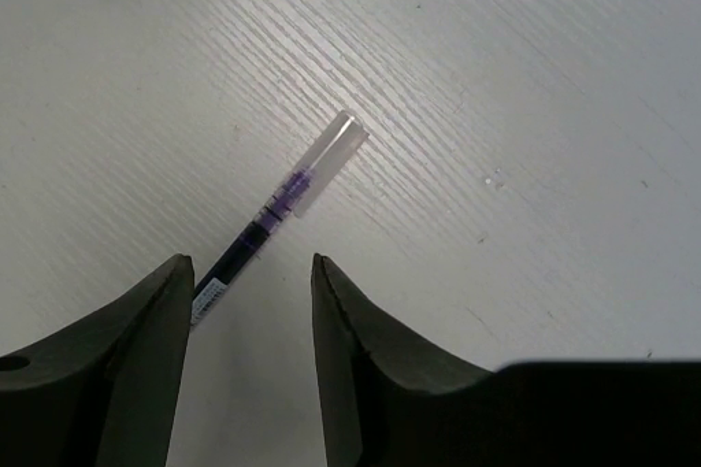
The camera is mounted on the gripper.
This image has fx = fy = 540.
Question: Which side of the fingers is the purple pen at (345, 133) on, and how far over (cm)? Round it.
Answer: About 3 centimetres to the right.

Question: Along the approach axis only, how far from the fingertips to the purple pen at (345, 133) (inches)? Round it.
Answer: Estimated 3 inches.

